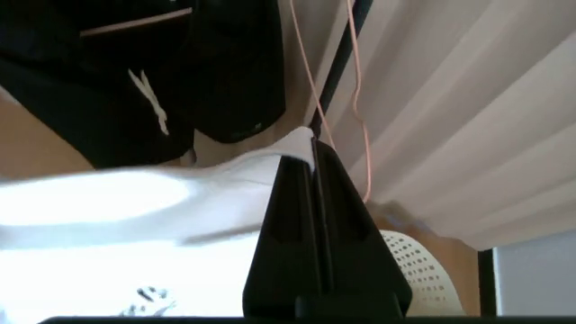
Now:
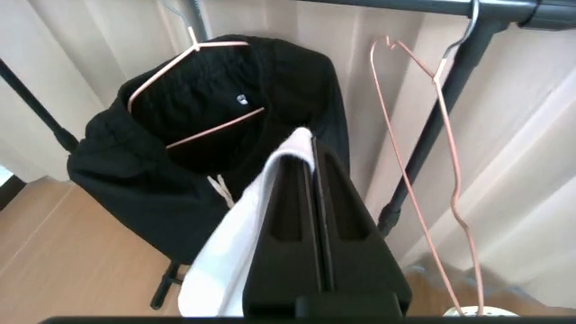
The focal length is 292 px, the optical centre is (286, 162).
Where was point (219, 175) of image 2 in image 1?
[142, 73]
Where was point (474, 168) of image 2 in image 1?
[397, 106]
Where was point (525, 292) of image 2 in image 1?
[425, 224]
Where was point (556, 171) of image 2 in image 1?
[460, 115]
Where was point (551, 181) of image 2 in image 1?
[455, 124]
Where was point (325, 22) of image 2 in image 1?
out of view
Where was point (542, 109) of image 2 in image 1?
[456, 52]
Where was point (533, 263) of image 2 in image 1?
[434, 199]
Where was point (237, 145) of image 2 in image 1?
[163, 44]
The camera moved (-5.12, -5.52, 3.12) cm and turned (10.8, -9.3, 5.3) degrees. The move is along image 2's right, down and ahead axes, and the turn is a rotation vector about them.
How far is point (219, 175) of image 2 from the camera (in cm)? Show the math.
In image 1: (142, 73)
Lens distortion: small
With the camera's turn undone = (142, 73) rotated by (-10.8, 9.3, -5.3) degrees = (196, 144)
Shift in y = 144 - 175 = -31 px
Pixels from centre = 144 - 162 = -18 px
Depth = (focal length · move down - pixels from centre · move ahead) / shift = (292 · (-5.52) - (-18) · 3.12) / (-31) = (-1611.84 - (-56.16)) / (-31) = -1555.68 / (-31) = 50.2 cm
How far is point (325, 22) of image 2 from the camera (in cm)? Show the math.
In image 1: out of view, so can't triangulate
Depth ≈ 52.1 cm
